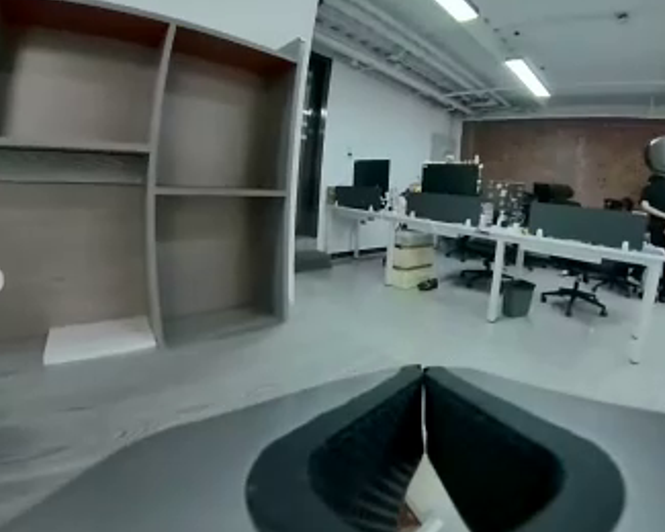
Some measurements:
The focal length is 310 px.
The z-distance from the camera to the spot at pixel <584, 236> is 1.6 m.
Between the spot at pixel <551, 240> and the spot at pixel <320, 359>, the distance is 2.0 m.
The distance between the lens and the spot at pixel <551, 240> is 1.8 m.
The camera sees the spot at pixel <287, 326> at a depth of 0.7 m.
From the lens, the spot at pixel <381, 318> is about 2.6 m away.
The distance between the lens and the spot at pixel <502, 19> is 2.2 m.
